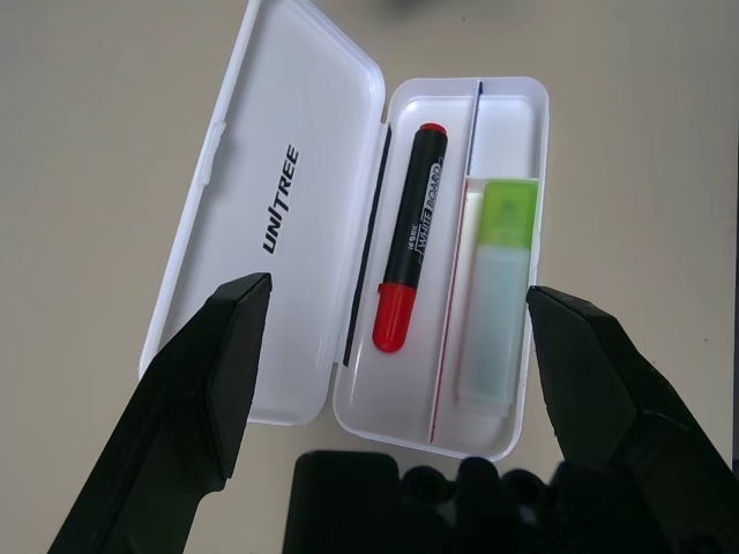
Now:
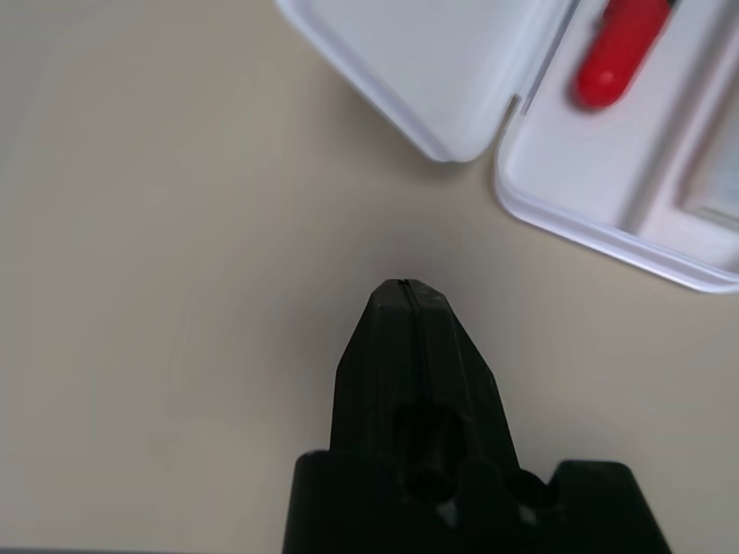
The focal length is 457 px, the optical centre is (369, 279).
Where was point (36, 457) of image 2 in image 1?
out of view
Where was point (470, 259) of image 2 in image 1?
hidden
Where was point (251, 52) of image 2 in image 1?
hidden
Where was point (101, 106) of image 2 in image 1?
[71, 412]
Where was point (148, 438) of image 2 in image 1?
out of view
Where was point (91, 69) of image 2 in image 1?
[62, 385]
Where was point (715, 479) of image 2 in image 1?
out of view
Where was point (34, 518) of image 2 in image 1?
out of view
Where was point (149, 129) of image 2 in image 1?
[110, 424]
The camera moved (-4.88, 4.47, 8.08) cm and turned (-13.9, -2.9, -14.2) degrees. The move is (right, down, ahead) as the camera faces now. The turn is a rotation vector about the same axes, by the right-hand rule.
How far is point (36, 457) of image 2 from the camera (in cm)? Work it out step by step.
Same point in image 1: out of view, so can't triangulate
Estimated depth ~ 18.2 cm
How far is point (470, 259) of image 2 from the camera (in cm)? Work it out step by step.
Same point in image 1: hidden, so can't triangulate
Estimated depth ~ 15.2 cm
